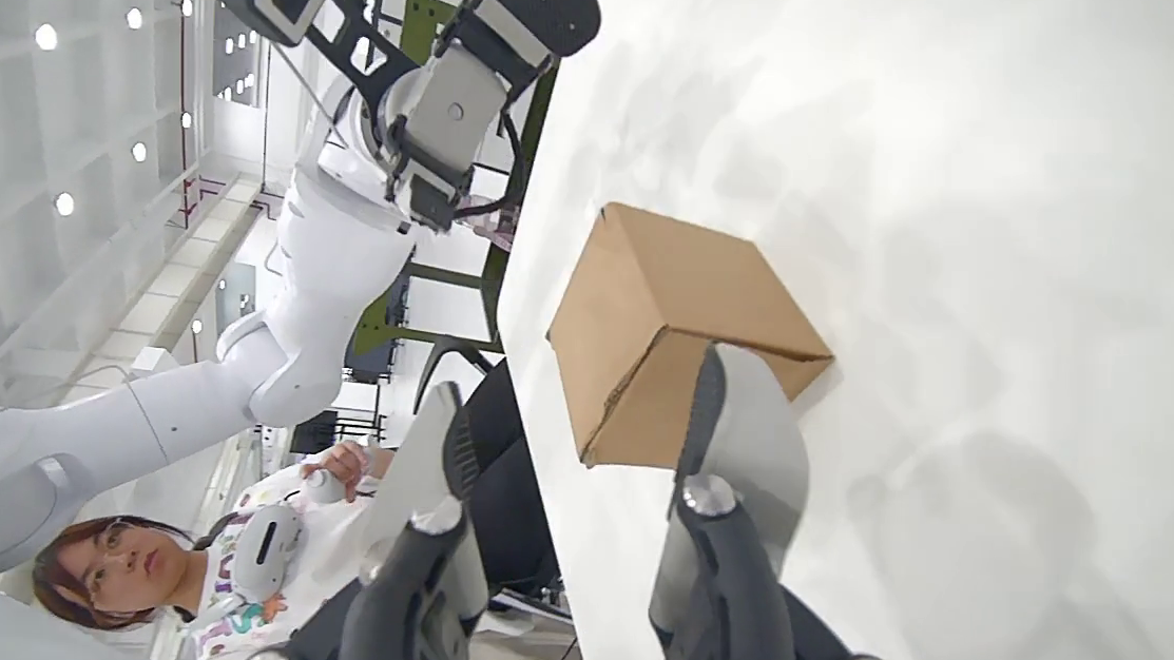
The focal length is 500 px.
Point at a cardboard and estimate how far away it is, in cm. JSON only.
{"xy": [654, 288], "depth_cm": 18.8}
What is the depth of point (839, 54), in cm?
20.9
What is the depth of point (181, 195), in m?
4.940
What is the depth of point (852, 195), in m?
0.197
